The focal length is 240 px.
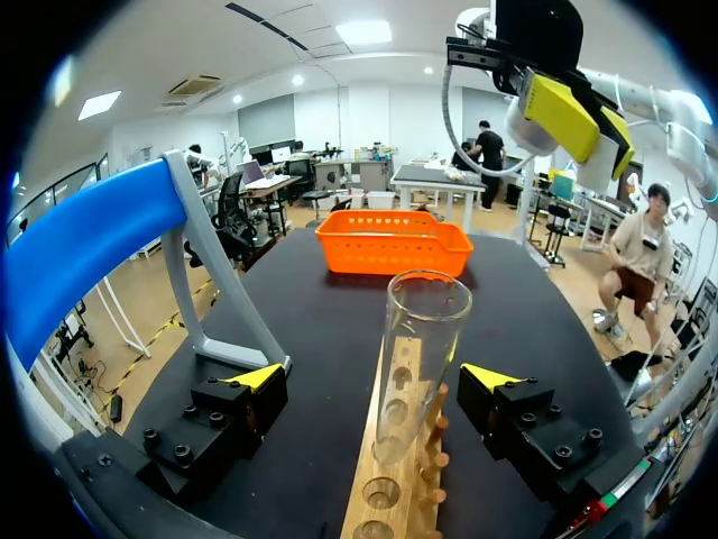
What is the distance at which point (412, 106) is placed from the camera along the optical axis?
3924 millimetres

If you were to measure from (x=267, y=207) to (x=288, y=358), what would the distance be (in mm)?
2408

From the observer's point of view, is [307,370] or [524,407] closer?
[524,407]

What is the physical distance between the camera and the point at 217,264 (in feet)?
0.62

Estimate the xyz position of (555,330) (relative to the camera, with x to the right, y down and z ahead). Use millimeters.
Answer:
(311, 83, 305)

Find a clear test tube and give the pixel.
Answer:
(419, 338)

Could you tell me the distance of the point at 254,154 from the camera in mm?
4863

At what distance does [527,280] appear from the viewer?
435mm

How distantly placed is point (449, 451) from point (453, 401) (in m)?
0.06

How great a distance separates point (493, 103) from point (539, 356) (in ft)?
18.68

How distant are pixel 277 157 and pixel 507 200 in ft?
17.02

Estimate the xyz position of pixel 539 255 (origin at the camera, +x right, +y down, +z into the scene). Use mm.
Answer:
(1737, -264, 2005)

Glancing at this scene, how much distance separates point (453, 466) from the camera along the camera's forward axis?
166 millimetres

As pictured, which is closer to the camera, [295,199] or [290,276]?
[290,276]

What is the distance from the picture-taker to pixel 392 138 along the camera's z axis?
4.36 m

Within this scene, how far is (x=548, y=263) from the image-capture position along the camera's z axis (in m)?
1.87

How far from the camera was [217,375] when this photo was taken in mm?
253

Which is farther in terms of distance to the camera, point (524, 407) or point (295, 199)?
point (295, 199)
